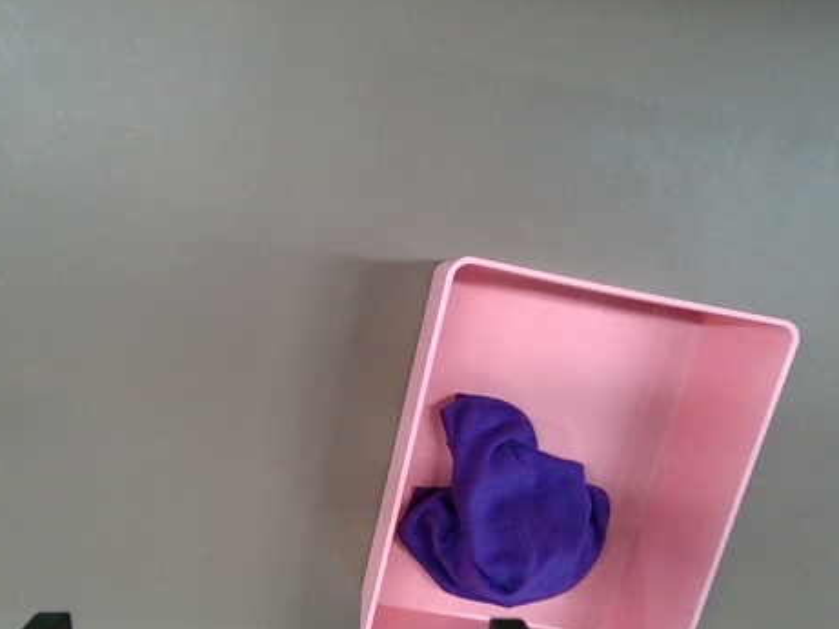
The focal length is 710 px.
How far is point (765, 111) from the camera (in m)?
0.525
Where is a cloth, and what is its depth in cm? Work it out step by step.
Position in the image: (501, 524)
Opposite edges: (475, 601), (536, 441)
Span in pixels = √((536 - 475)² + (601 - 441)²) = 171 px
Actual span ≈ 13.4 cm
Distance = focal length × actual span / span in pixels = 710 × 13.4 / 171 = 55.6 cm
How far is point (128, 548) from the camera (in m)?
0.599
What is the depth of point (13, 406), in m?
0.564
